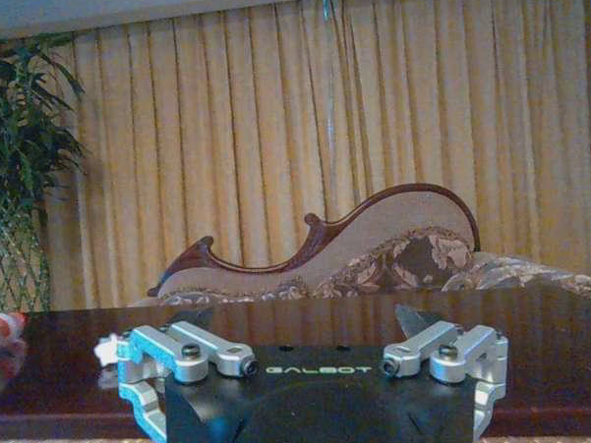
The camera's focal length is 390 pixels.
Input: Estimate, in the real 3D scene, the distance from the spot at column 224, row 281 to the spot at column 43, row 305. (Unit: feet)
Output: approx. 3.4 feet
Input: Which lies at the greater depth: the spot at column 224, row 281 or the spot at column 256, row 257?
Output: the spot at column 256, row 257
Input: Find the depth of the spot at column 347, row 92. (Unit: feet)
Output: approx. 8.0 feet
Input: Work out how far the spot at column 42, row 135 is from the camera's viewpoint. (Unit: feet)
Output: approx. 6.4 feet
Input: Tell me how much more distant the spot at column 10, row 35 is than the spot at column 43, row 305. (Unit: feet)
Output: approx. 1.3 feet
Input: How far away does the spot at column 139, row 69 sit from the point where this was shot? (Unit: feet)
Output: approx. 8.3 feet
